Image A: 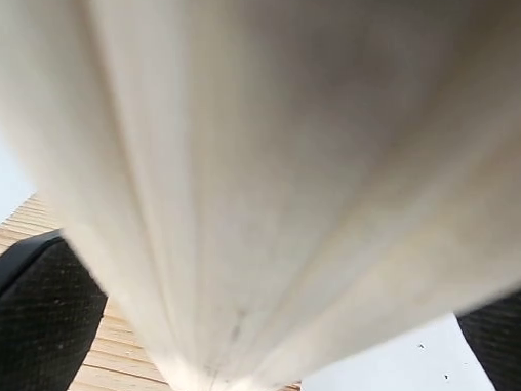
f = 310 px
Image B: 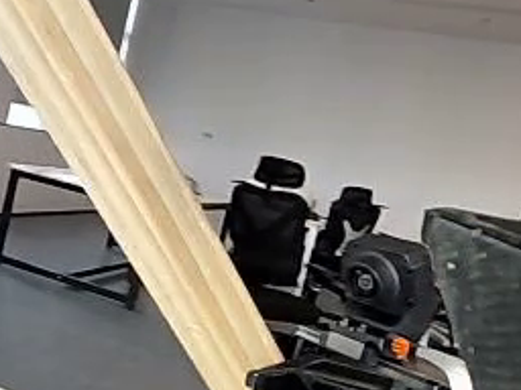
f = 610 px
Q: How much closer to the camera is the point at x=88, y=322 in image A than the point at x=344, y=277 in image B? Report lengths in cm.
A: 31.4 cm
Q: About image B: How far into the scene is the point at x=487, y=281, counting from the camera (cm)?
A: 8.6 cm
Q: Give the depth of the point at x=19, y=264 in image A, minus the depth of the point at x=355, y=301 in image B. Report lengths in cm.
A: -32.2 cm
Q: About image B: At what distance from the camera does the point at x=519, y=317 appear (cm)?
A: 7.9 cm
